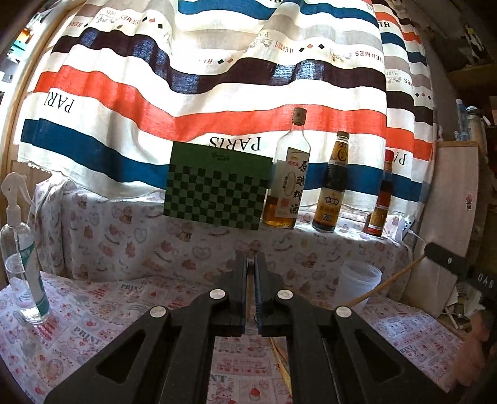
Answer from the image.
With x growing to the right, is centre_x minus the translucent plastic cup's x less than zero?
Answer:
yes
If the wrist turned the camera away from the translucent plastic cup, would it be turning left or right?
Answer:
left
